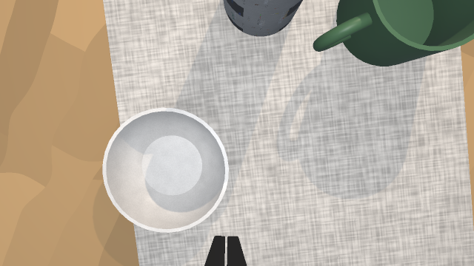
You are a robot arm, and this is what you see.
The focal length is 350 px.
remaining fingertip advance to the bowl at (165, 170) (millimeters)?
193 millimeters.

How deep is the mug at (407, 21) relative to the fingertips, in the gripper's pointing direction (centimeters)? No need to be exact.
18 centimeters.

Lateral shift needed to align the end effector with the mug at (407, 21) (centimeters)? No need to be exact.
Right: 16 centimeters.

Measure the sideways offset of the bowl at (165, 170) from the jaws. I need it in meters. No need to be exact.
Left: 0.06 meters.

